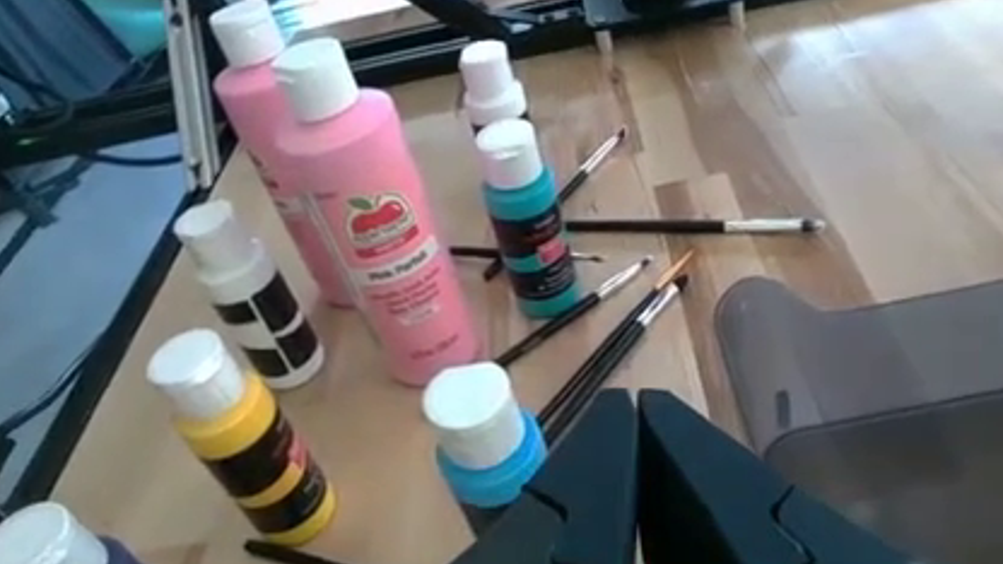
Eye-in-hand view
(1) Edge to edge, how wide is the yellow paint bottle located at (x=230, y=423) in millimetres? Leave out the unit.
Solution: 31
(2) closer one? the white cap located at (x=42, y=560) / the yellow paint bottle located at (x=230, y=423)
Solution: white cap
